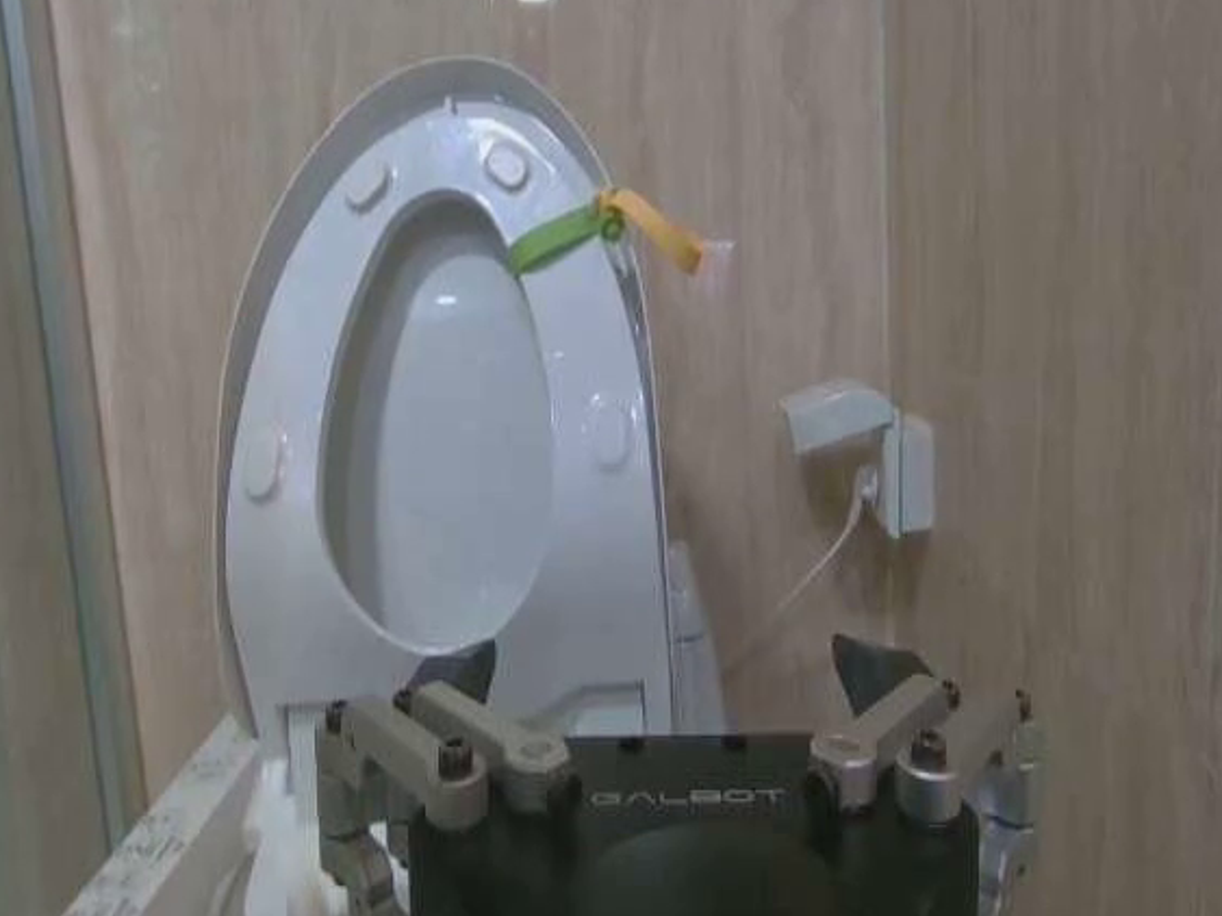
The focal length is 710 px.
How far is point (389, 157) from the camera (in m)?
0.638
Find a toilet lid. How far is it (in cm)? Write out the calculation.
Location: (433, 413)
Endpoints: (222, 398), (650, 389)
Span in pixels = sqrt((650 - 222)**2 + (398 - 389)**2) = 428 px
Physical span ~ 37.0 cm
Distance from the camera = focal length * physical span / span in pixels = 710 * 37.0 / 428 = 61.4 cm
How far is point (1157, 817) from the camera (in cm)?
44.0
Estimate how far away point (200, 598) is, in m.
0.954
